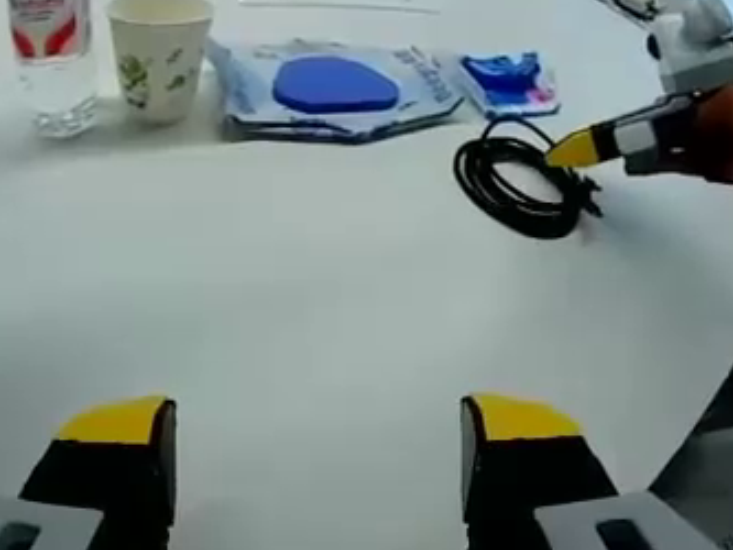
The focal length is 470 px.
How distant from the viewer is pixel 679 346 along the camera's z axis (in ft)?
0.94

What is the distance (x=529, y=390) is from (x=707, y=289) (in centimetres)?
24.9

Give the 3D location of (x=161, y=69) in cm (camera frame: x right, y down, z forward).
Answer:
(-12.6, -12.4, 24.6)

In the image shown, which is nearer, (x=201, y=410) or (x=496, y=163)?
(x=201, y=410)

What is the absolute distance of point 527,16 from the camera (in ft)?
2.28

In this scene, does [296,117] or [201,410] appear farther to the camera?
[296,117]

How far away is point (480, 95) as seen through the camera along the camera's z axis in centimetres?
40.1

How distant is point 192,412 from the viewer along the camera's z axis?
183 mm

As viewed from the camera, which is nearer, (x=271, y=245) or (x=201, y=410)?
(x=201, y=410)

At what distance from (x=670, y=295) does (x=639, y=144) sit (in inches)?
4.86

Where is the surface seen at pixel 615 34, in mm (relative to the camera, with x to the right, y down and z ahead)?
(597, -524, 863)

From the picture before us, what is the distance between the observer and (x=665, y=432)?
0.780ft

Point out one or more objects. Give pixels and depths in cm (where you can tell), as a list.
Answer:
- small blue pack (505, 80): 42.9 cm
- paper cup (159, 53): 23.7 cm
- coiled black cable (524, 181)
- round white table (263, 315): 22.2 cm
- water bottle (51, 5)
- blue disc (333, 86): 34.3 cm

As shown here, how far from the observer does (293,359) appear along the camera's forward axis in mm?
213

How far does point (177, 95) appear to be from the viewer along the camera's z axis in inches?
10.65

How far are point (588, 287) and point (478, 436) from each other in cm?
23.8

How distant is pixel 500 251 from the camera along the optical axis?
29.5 centimetres

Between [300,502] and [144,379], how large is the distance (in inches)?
3.34
